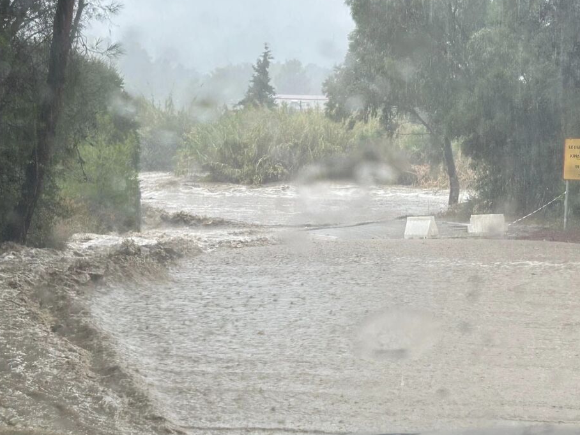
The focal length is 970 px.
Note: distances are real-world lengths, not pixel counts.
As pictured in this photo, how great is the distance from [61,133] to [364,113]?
776 inches

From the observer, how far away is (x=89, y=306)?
12081 mm

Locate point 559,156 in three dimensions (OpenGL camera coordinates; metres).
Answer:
(7.40, 1.66, -26.64)

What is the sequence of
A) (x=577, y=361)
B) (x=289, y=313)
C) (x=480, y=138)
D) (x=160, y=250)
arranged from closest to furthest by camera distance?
(x=577, y=361)
(x=289, y=313)
(x=160, y=250)
(x=480, y=138)

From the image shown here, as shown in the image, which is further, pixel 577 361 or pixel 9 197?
pixel 9 197

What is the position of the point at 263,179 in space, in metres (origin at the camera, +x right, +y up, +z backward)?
(-1.31, 1.90, -48.35)

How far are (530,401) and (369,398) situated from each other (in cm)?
125

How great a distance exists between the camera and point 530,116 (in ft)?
89.6

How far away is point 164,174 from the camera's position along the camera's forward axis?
5638 centimetres

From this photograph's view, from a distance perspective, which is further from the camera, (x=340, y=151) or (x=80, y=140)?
(x=340, y=151)

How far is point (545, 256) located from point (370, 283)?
445 centimetres

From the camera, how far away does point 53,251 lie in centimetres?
1630

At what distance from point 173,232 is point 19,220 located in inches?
376

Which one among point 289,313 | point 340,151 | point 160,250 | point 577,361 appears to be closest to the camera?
point 577,361

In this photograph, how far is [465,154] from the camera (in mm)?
30383

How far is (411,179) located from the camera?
50967mm

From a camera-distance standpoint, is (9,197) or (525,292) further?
(9,197)

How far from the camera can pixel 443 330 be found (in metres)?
10.4

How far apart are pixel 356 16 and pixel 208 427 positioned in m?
25.3

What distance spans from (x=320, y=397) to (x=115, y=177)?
18365 millimetres

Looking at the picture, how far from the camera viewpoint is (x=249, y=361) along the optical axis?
916 cm

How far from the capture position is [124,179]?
1011 inches

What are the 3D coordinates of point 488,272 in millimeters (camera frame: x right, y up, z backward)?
(3076, -849, -14959)
